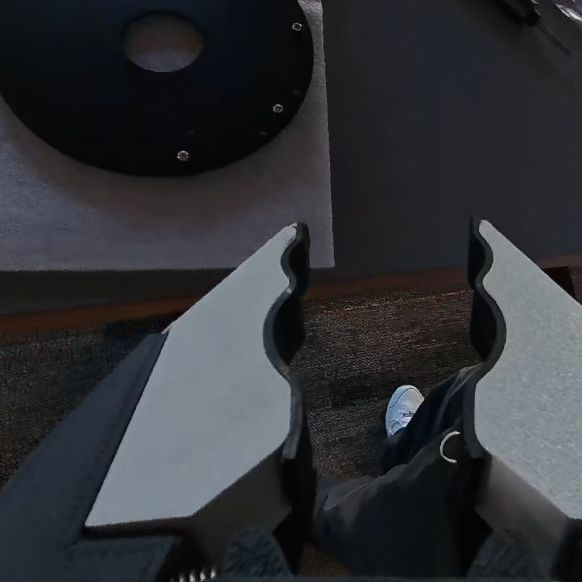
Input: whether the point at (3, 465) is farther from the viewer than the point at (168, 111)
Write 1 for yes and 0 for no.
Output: 1
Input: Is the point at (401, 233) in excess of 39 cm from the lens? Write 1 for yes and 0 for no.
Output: 0
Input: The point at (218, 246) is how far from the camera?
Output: 26.1 cm
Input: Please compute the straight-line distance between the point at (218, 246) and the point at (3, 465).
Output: 117.8 cm
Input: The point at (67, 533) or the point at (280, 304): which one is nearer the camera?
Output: the point at (67, 533)
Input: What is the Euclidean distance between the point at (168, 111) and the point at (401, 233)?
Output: 13.6 cm
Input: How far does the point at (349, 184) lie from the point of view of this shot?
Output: 27.5 cm
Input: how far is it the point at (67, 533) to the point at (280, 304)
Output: 5.0 cm
